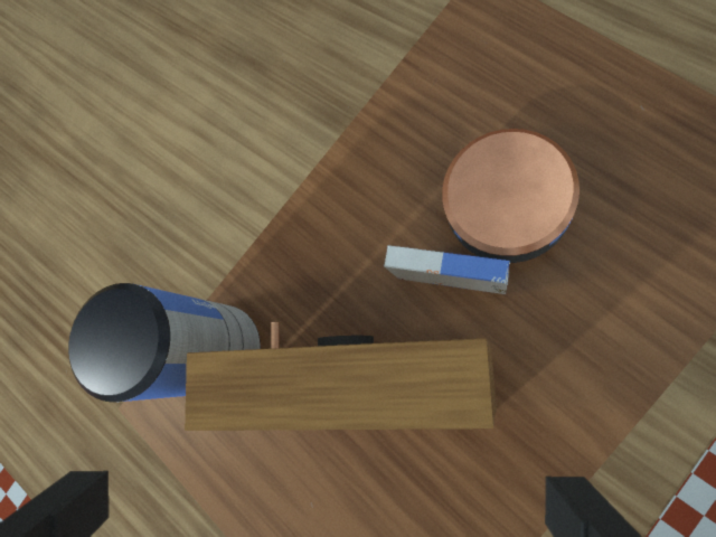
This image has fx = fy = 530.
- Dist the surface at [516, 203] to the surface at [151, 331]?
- 9.0 inches
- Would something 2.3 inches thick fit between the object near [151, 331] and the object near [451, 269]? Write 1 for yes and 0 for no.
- 1
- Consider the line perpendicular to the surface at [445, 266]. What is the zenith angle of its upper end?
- 0 deg
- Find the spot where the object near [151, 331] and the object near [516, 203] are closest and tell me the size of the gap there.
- 6.3 inches
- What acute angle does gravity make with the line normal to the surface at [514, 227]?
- 0 deg
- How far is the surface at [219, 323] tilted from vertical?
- 0 deg
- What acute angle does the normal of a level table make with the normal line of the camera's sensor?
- 18 deg
